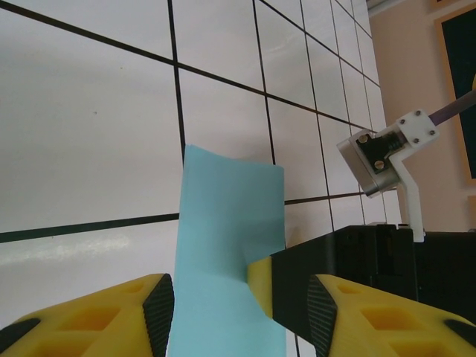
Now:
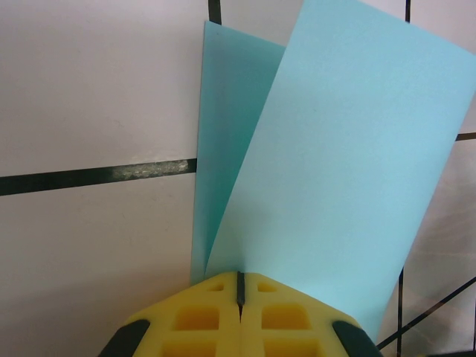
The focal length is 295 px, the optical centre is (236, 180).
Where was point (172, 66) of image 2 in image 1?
[167, 172]
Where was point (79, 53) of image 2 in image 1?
[133, 169]
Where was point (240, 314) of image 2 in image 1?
on the gripper
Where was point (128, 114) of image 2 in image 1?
[150, 193]
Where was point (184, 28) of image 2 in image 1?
[171, 156]
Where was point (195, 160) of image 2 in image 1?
[177, 213]
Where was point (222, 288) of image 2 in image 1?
on the gripper
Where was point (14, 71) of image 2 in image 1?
[111, 178]
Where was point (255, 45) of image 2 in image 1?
[200, 160]
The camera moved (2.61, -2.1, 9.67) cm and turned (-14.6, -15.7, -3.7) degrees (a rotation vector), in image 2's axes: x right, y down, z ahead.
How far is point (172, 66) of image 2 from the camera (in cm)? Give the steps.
Same point in image 1: (167, 172)
Lens distortion: small
Without the rotation = (167, 172) rotated by (14.6, 15.7, 3.7) degrees = (251, 93)
Shift in x = 251 − 172 = 79 px
Pixels from centre = 251 − 236 = 15 px
Depth = (focal length × move right − pixels from centre × move ahead) / shift = (295 × 2.61 − 15 × 9.67) / 79 = (769.95 − 145.05) / 79 = 624.9 / 79 = 7.9 cm
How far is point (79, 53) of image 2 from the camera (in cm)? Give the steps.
Same point in image 1: (133, 169)
Lens distortion: small
Without the rotation = (133, 169) rotated by (14.6, 15.7, 3.7) degrees = (219, 90)
Shift in x = 219 − 79 = 140 px
Pixels from centre = 219 − 236 = -17 px
Depth = (focal length × move right − pixels from centre × move ahead) / shift = (295 × 2.61 − (-17) × 9.67) / 140 = (769.95 − (-164.39)) / 140 = 934.34 / 140 = 6.7 cm
